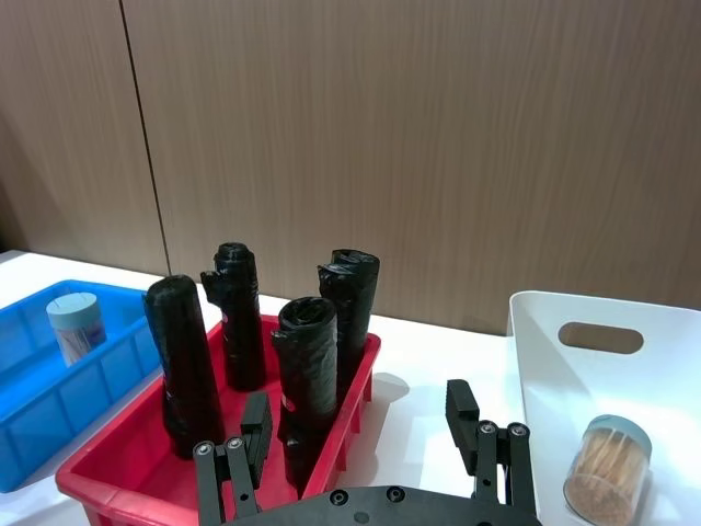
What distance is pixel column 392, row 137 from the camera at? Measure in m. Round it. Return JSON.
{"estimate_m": 0.53}
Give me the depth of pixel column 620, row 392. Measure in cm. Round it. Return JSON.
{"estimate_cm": 45}
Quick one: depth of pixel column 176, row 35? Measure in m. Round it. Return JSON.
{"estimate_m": 0.57}
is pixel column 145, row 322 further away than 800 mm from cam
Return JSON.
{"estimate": false}
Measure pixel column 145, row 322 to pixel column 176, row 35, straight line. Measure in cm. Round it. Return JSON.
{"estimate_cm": 38}
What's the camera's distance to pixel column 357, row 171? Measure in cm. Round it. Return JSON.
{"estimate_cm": 56}
